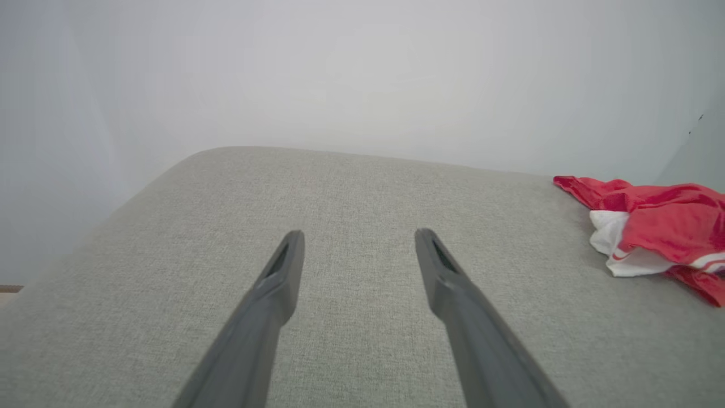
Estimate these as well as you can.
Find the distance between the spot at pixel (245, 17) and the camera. The spot at pixel (245, 17) sits about 19.7 in away.
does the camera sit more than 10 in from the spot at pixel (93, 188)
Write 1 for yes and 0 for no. 1
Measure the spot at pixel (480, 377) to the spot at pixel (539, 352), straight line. 7.8 in or so.
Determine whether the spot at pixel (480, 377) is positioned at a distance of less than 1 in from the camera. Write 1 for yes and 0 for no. 0
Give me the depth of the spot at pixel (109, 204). Close to 27.7 in.
